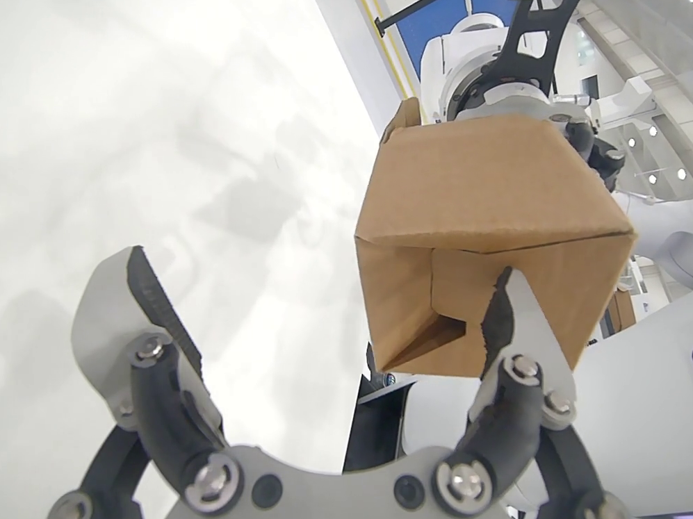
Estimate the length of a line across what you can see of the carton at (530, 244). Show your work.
Actual size ~ 8.0 cm
Edge pixels: (357, 249), (633, 242)
Size in pixels = sqrt((633 - 357)**2 + (249 - 242)**2) = 276 px
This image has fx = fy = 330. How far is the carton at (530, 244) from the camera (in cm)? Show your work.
Distance = focal length * actual size / size in pixels = 330 * 8.0 / 276 = 9.6 cm
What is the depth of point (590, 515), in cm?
6.1
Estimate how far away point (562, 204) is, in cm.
9.9
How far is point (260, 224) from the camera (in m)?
0.36
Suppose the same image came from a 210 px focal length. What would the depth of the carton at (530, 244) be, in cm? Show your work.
Distance = focal length * actual size / size in pixels = 210 * 8.0 / 276 = 6.1 cm
